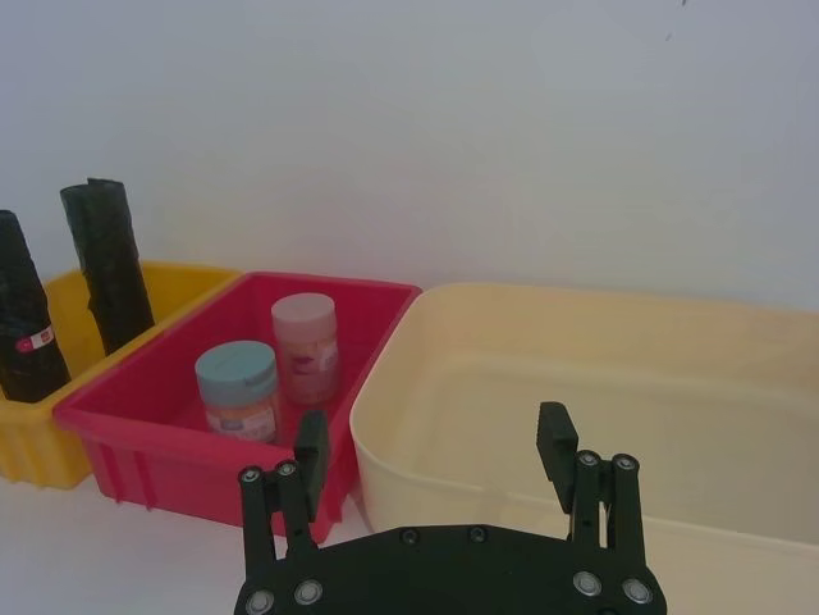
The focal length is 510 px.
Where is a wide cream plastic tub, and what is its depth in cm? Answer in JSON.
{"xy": [698, 387], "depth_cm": 43.2}
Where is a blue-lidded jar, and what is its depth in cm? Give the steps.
Pixel: (237, 378)
Edges: (200, 393), (275, 390)
Size in pixels = sqrt((275 - 200)**2 + (393 - 390)**2) = 75 px
Actual size ~ 4.6 cm
Depth = focal length * actual size / size in pixels = 510 * 4.6 / 75 = 31.3 cm
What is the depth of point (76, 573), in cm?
28.0
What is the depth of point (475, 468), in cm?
35.4
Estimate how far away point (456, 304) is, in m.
0.462
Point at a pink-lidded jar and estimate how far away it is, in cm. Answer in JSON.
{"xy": [305, 326], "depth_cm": 38.1}
